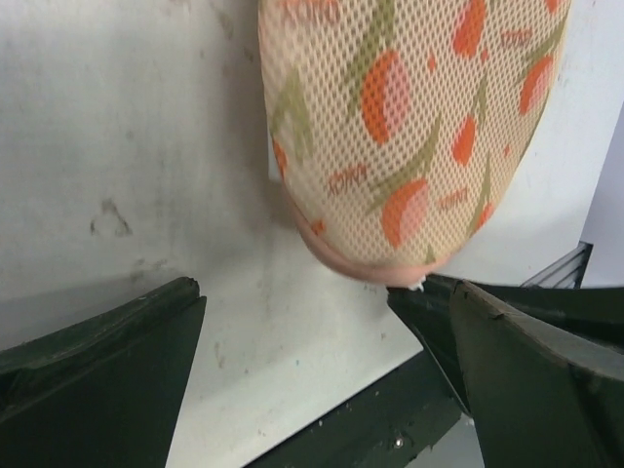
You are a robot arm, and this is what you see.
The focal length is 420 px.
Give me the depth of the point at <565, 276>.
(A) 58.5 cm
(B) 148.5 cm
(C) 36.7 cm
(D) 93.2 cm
(A)
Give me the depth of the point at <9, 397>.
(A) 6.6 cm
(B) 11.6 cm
(A)
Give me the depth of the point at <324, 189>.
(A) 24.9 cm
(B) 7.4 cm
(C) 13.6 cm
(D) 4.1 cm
(C)
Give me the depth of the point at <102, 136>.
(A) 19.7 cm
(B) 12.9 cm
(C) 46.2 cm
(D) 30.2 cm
(B)
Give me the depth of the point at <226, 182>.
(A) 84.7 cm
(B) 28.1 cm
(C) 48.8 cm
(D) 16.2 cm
(D)
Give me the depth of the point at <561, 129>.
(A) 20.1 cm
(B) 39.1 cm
(B)
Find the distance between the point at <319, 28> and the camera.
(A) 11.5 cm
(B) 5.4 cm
(A)
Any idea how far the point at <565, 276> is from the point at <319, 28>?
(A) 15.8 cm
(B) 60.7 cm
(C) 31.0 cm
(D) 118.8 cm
(B)
